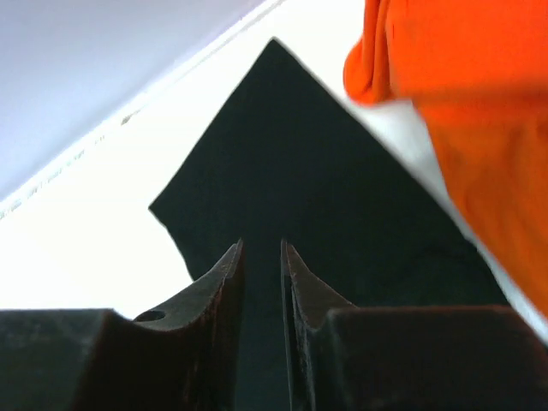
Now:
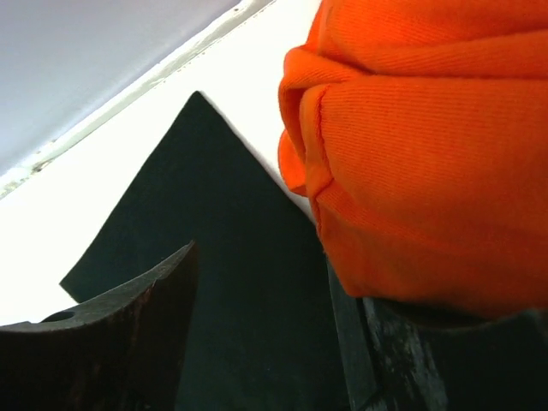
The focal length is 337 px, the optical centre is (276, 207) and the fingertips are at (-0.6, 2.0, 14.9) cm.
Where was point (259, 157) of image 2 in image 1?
[332, 93]
